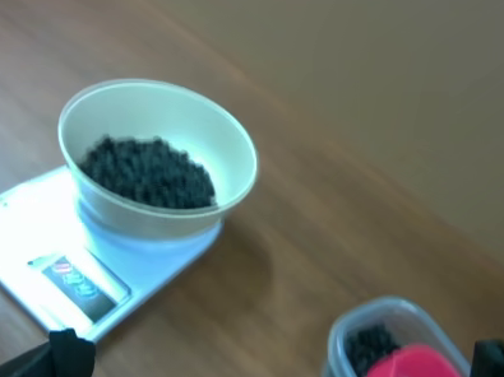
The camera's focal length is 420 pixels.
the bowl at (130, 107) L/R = left
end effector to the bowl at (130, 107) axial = 33.3 centimeters
